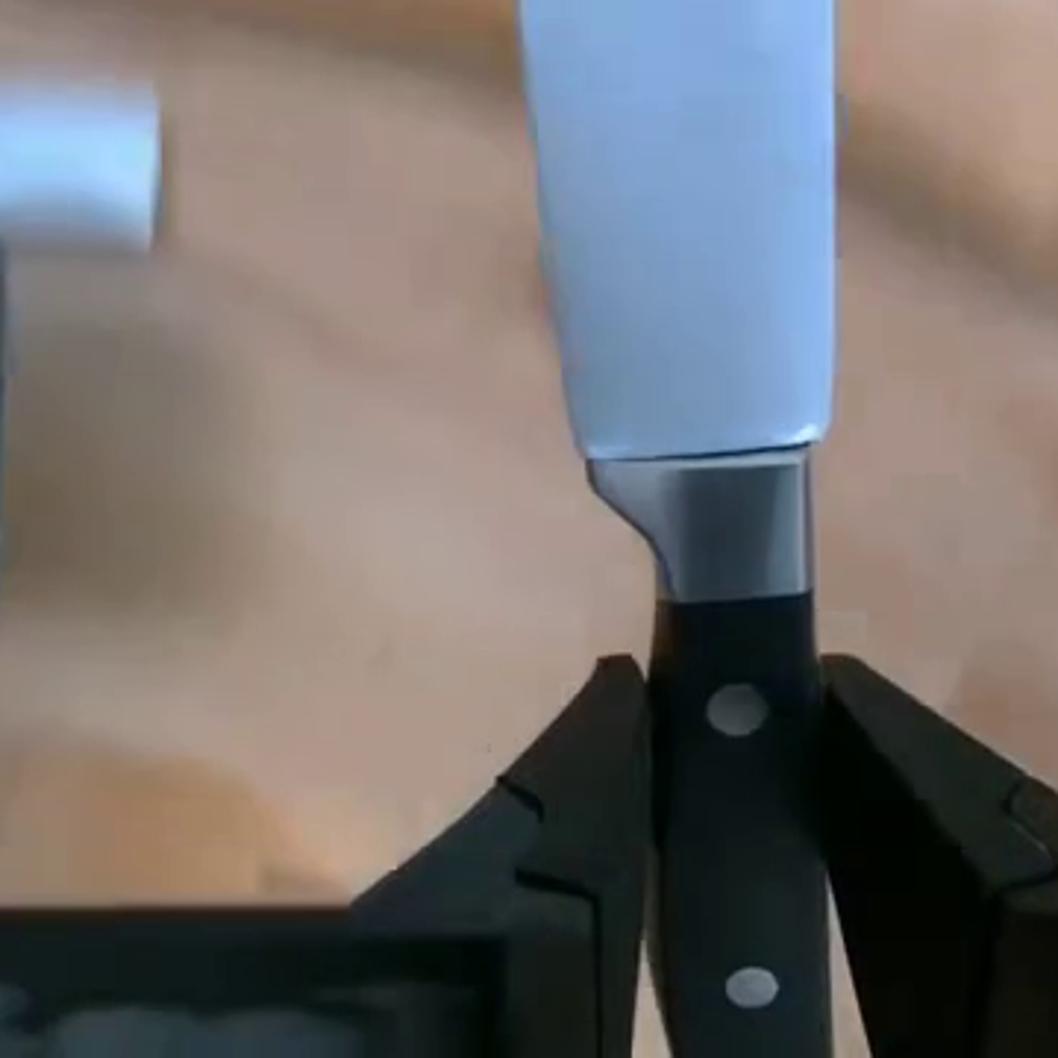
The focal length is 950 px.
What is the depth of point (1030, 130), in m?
0.193
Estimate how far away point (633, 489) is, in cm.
8.8
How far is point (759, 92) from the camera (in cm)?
8.2
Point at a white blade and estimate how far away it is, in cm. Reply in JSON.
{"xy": [680, 86], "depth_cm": 8.2}
